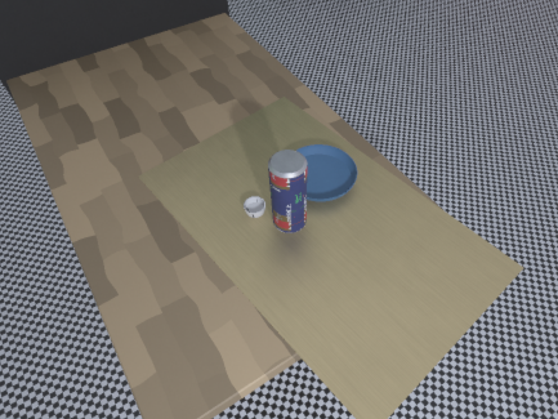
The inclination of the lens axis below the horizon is 52°.
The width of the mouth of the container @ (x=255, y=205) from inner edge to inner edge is 3 cm.
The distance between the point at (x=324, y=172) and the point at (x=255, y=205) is 14 cm.
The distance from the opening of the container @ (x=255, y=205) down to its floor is 1 cm.
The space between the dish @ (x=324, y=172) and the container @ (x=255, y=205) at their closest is 5 cm.
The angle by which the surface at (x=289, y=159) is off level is 0°.
